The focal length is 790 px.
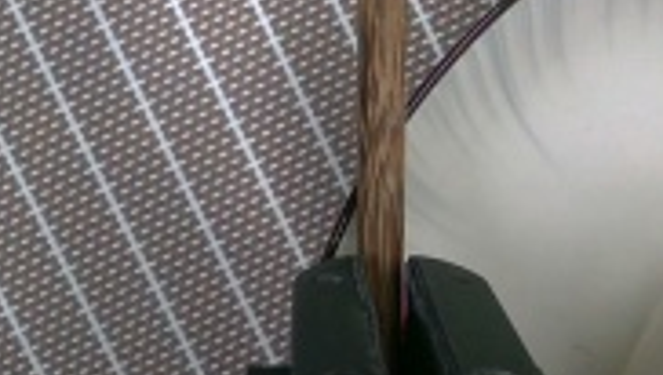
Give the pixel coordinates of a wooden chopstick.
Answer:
[384, 60]

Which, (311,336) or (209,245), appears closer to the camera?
(311,336)

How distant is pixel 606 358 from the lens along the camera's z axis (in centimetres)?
13.5

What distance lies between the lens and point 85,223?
0.462 feet

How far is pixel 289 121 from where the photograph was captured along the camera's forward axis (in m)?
0.144

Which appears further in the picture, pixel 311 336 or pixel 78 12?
pixel 78 12

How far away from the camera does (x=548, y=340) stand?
134 mm

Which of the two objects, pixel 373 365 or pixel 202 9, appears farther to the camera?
pixel 202 9

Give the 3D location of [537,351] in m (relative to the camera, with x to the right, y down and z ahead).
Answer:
(0.035, 0.028, 0.134)

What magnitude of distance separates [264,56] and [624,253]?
0.235 feet

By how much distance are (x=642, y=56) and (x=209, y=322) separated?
0.086 meters

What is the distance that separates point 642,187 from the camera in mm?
137

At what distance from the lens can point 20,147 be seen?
0.141 m

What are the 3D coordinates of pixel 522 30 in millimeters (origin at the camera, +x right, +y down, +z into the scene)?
(28, -22, 118)

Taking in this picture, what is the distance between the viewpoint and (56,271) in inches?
5.51

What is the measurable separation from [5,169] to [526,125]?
0.296 ft

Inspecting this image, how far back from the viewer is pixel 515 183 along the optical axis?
5.24 inches
